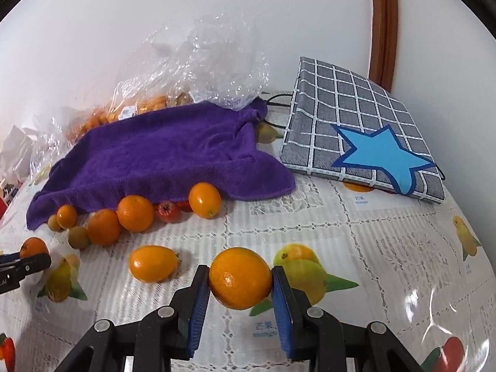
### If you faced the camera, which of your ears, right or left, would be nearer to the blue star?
Left.

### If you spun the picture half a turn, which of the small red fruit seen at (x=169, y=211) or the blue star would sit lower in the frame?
The blue star.

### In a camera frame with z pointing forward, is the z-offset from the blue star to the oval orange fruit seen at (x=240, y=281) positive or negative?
Negative.

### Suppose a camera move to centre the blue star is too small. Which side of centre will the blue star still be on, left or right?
Right.

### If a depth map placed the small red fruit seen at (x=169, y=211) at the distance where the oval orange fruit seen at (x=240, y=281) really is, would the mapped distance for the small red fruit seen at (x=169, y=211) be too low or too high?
Too low.

